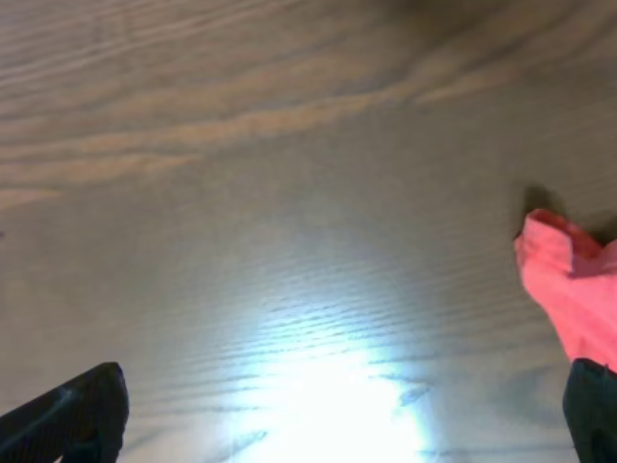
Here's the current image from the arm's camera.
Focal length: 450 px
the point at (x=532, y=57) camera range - 25.8 centimeters.
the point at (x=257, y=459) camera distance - 31.4 centimeters.
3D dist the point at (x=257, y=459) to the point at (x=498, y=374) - 17.5 centimeters.
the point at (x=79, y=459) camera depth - 8.6 centimeters.
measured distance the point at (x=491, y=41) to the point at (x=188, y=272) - 24.3 centimeters.
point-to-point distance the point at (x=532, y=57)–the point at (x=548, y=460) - 25.8 centimeters.
